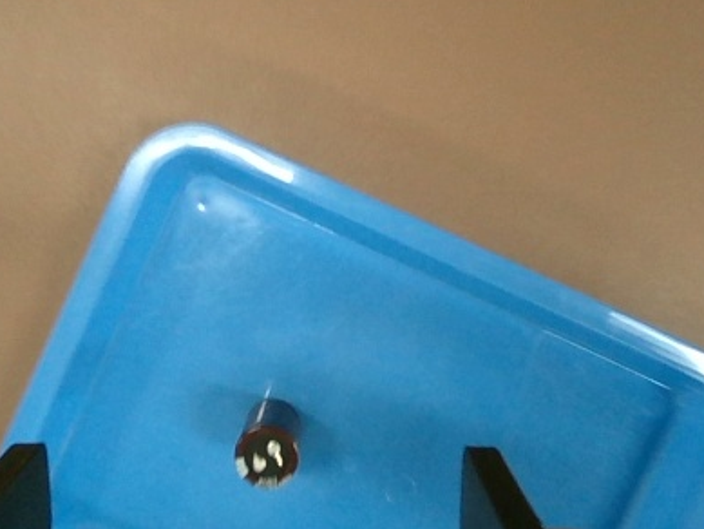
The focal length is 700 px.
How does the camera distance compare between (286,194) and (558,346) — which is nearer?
(286,194)

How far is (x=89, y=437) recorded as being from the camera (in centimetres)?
37.2

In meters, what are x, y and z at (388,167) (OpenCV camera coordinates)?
(0.018, -0.051, 0.367)

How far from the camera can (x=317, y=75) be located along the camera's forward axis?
1.184 ft

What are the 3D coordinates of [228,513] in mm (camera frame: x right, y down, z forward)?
(-66, 133, 379)

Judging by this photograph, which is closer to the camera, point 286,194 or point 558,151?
point 286,194

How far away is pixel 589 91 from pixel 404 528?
249mm

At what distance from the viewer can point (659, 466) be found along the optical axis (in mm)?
381

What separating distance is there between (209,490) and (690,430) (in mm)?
250

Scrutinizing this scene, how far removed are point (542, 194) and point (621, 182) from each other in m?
0.04

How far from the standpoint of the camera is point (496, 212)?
37.1 cm

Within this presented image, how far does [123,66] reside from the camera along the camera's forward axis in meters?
0.36

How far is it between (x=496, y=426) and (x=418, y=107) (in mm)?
172

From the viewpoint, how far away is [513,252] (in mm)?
374

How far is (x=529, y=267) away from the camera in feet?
1.23

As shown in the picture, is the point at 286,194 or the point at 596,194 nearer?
the point at 286,194

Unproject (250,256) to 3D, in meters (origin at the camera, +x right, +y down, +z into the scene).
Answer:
(-0.054, -0.005, 0.367)

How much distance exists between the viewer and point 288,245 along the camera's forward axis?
36.7cm

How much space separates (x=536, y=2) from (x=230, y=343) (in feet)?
0.78

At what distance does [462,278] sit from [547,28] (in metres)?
0.14

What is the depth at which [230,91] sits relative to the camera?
36.0 cm
